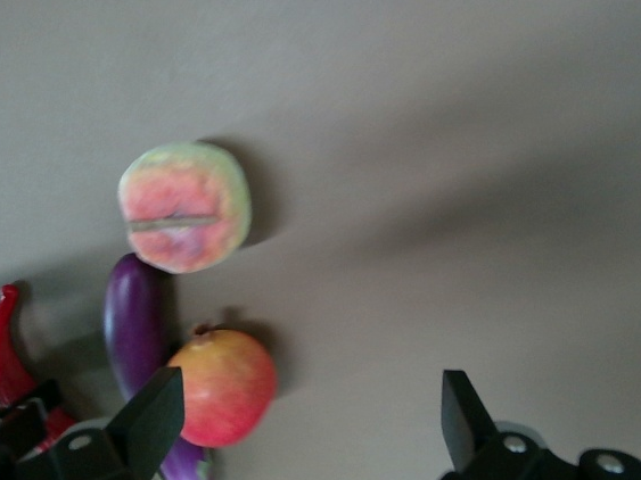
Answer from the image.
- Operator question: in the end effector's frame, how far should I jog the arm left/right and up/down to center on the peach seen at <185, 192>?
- Move the gripper 7.8 centimeters left and 6.5 centimeters up.
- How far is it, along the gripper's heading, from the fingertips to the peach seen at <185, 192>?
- That'd be 9.1 centimeters.
